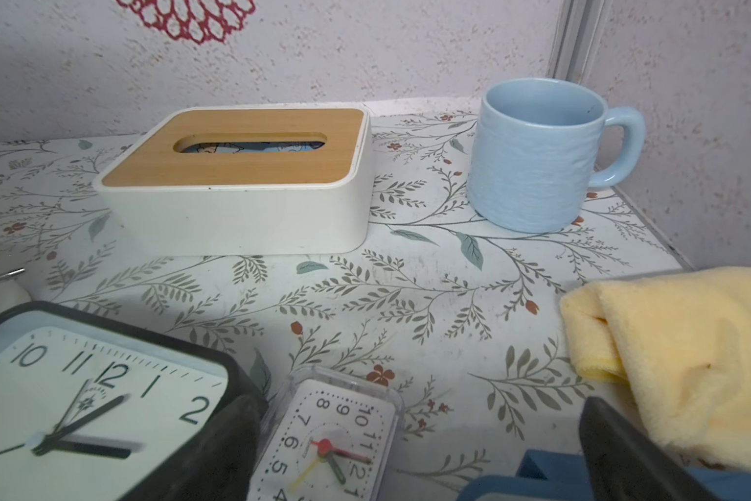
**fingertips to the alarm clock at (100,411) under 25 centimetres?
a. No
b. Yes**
b. Yes

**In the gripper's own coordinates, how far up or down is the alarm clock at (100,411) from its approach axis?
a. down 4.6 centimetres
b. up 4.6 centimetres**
a. down 4.6 centimetres

